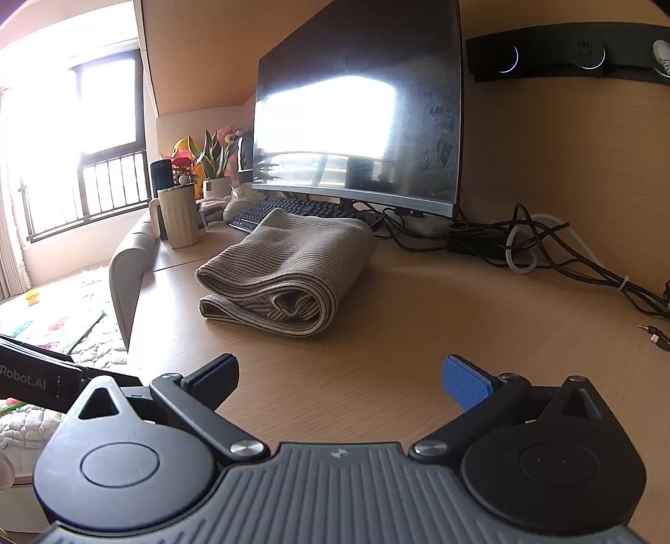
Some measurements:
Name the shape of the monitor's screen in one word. Rectangular
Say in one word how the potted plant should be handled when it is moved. Gently
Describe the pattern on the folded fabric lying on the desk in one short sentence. It has thin, alternating light and dark stripes.
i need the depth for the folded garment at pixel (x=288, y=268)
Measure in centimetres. 27.1
